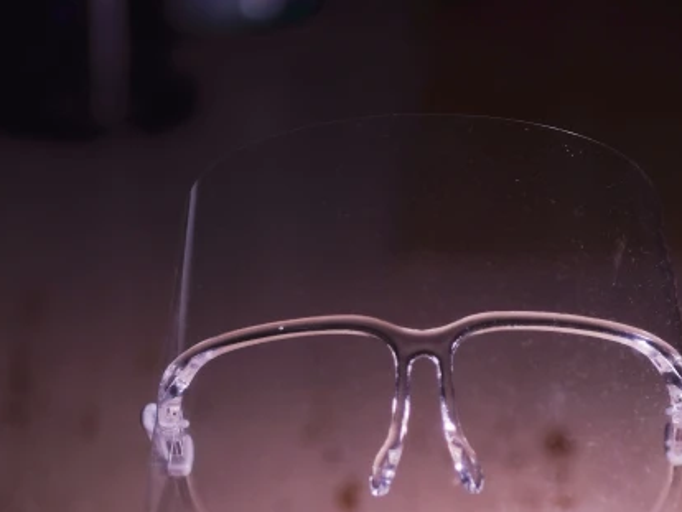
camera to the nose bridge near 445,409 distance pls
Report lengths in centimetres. 54.9 cm from the camera.
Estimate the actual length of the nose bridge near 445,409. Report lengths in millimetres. It's 43 mm long.
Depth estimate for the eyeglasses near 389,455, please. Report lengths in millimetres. Roughly 539 mm.
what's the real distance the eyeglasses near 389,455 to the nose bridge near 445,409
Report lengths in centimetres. ~2.2 cm
